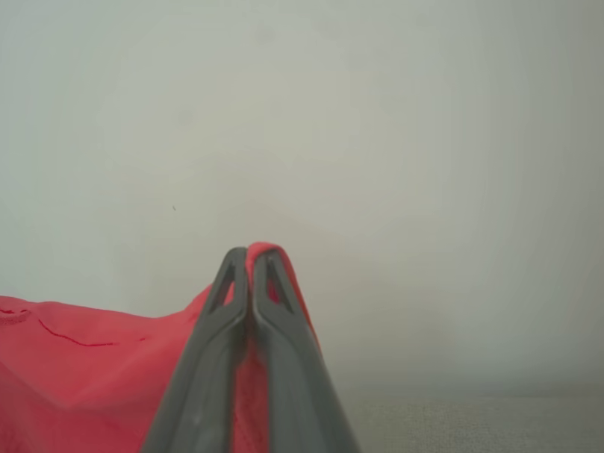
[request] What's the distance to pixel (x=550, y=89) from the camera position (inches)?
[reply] I'd estimate 17.0 inches.
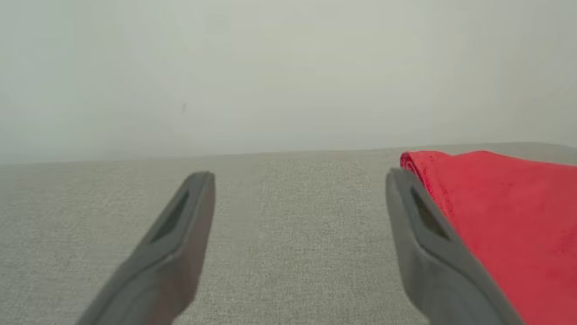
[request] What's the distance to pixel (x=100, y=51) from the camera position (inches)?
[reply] I'd estimate 23.0 inches.
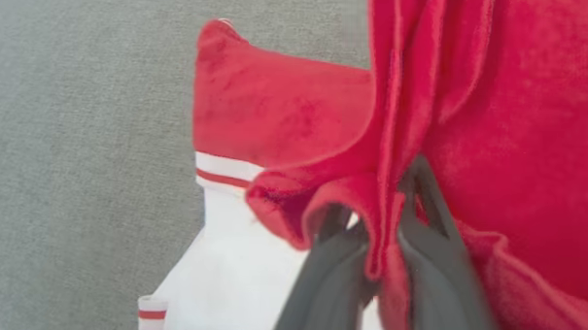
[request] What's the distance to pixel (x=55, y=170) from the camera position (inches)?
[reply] I'd estimate 12.7 inches.
